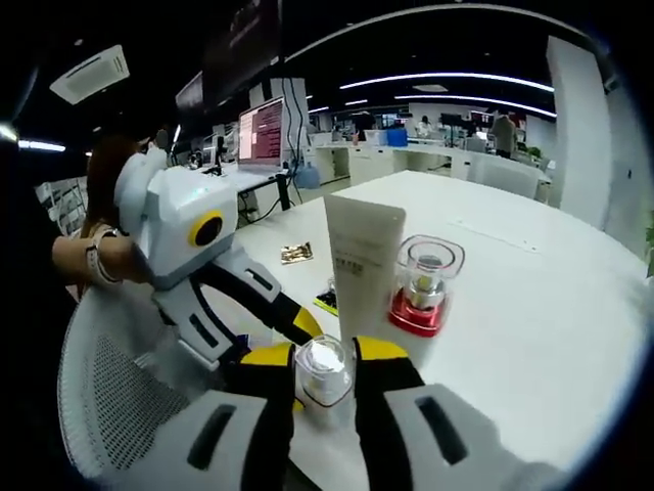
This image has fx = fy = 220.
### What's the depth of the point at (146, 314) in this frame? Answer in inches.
11.4 in

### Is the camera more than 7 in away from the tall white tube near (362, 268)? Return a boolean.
false

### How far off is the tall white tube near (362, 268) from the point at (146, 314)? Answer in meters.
0.414 m

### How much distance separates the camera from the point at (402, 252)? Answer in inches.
4.5 in

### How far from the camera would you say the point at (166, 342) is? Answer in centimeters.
24.1 cm

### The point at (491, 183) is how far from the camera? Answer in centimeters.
86.4 cm

